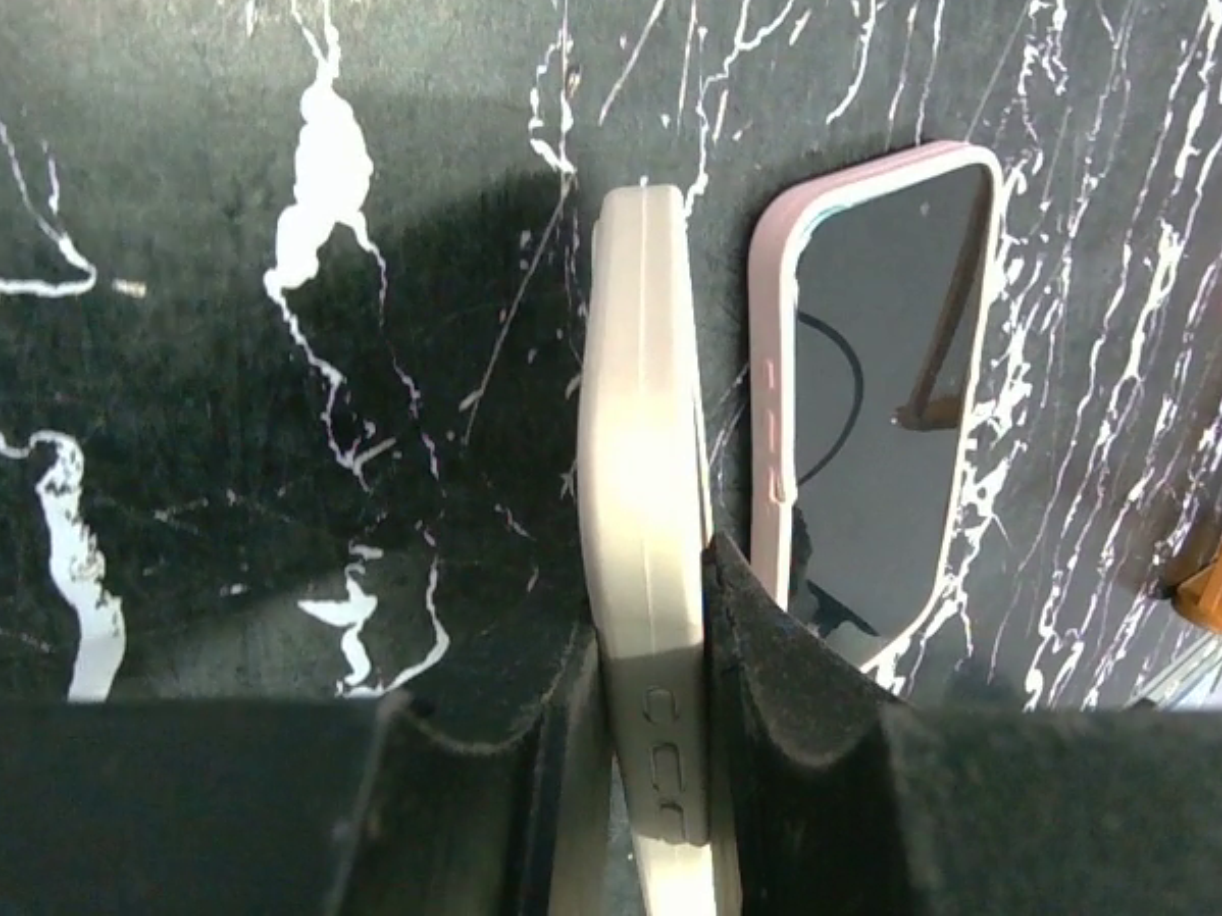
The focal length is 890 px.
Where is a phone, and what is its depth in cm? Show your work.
Pixel: (639, 400)
Edges: (584, 551), (703, 550)
Span in pixels = √((703 − 584)² + (551 − 550)²) = 119 px
Real span ≈ 1.2 cm
Distance from the camera = focal length × real span / span in pixels = 890 × 1.2 / 119 = 9.0 cm
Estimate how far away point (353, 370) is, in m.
0.133
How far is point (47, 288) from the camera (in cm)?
10.3
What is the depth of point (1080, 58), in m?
0.236
